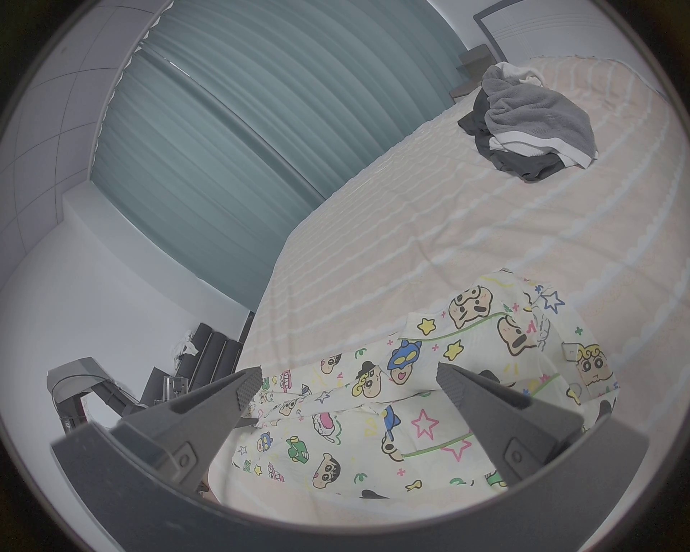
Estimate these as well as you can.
Operator: Point (194,278) and point (318,373): which of them is farther from the lens?
Robot: Point (194,278) is the farther one.
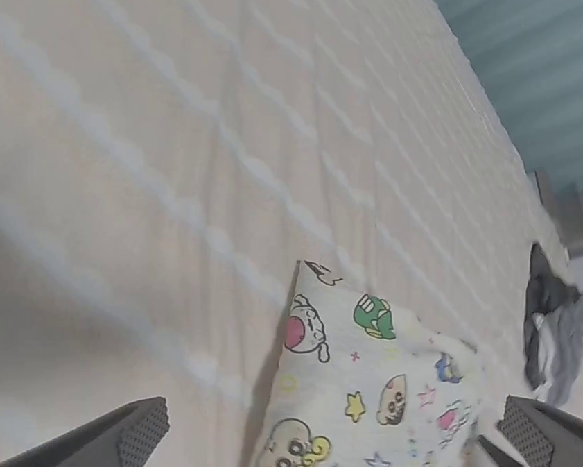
Operator: Point (141,335) and point (419,33): which of them is farther from the lens?
Robot: Point (419,33) is the farther one.
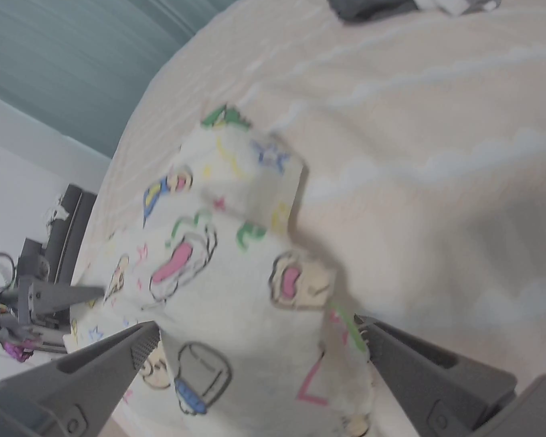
Operator: Point (239,213) and point (150,126): which of them is farther from the lens?
Robot: Point (150,126) is the farther one.
